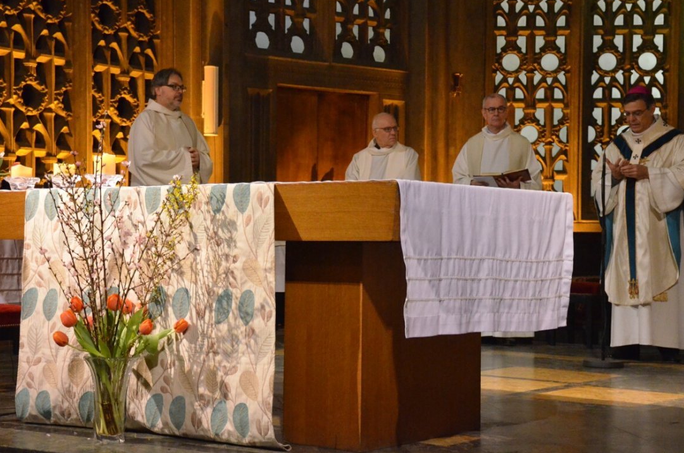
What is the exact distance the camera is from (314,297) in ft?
23.7

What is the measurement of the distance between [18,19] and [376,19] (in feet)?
15.7

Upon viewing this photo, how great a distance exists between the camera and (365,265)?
7.00m

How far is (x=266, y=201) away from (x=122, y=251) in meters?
0.93

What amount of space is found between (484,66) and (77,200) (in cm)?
1029

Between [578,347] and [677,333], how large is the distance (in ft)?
5.60

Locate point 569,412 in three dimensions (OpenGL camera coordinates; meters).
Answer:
(0.99, -0.81, -8.78)

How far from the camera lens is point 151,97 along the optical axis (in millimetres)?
10922

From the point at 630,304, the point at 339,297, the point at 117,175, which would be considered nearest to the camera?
the point at 339,297

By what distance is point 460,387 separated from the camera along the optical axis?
26.0 feet

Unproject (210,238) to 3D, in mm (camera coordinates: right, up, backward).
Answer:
(-477, -45, -7313)

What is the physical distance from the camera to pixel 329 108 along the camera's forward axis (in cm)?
1764

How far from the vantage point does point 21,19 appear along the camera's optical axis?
45.6ft

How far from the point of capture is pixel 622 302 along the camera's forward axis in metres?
12.8

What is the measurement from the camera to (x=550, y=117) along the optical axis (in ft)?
57.6

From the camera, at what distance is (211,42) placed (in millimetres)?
15660

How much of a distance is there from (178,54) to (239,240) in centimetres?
858

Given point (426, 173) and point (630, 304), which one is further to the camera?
point (426, 173)

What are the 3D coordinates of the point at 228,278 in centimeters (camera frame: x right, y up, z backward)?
(-41, -19, -720)

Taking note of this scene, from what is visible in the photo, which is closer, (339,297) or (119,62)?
(339,297)

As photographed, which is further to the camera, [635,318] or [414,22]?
[414,22]

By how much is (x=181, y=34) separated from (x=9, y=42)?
2163mm

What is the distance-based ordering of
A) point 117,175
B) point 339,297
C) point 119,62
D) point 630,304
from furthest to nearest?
point 119,62, point 630,304, point 117,175, point 339,297
